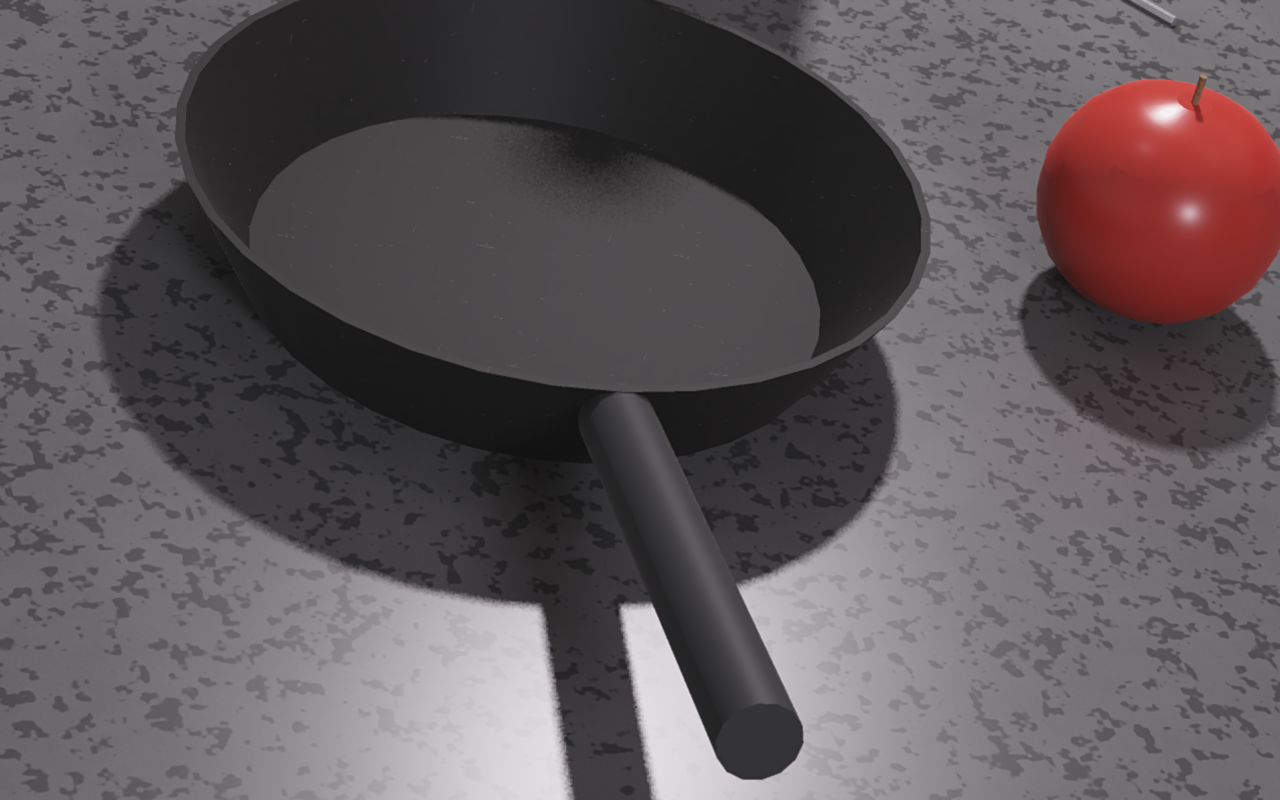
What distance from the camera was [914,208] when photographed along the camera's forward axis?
3.229ft

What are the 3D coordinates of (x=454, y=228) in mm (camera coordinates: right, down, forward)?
(-60, -56, 999)

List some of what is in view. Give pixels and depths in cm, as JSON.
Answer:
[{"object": "pan", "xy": [564, 255], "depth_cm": 99.8}]

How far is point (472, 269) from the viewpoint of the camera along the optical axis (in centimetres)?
98.2

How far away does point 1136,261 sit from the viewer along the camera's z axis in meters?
0.994

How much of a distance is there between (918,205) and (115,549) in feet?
0.952

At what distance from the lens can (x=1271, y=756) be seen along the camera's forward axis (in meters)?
0.865

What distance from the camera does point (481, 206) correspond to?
3.322 ft

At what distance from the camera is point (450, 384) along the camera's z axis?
0.881 meters

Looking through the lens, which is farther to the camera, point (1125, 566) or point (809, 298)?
point (809, 298)

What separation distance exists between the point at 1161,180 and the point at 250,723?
1.187ft

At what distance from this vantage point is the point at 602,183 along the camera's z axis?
40.86 inches

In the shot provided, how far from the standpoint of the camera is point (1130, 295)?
1.005m

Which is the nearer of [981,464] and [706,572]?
[706,572]

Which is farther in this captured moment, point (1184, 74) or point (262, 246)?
point (1184, 74)

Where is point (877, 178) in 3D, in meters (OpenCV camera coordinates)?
(0.078, -0.073, 1.009)

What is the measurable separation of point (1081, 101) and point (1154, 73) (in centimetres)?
4.5

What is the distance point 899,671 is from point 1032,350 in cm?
18.1
